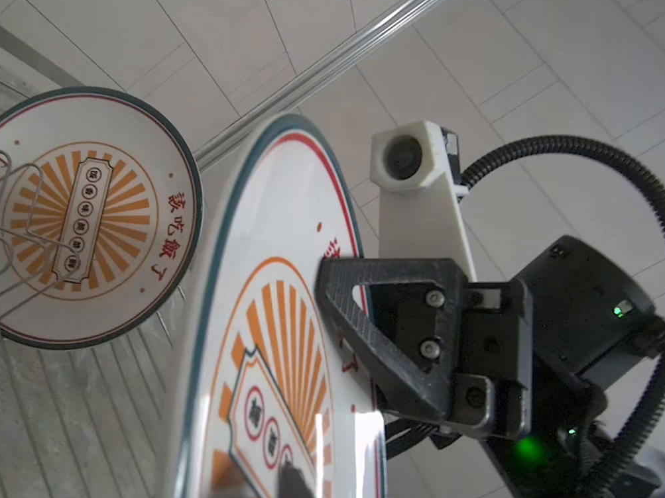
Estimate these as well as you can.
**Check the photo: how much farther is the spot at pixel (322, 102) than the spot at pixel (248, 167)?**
79.3 cm

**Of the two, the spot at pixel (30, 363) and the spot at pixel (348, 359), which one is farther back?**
the spot at pixel (30, 363)

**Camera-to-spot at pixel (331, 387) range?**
17.0 cm

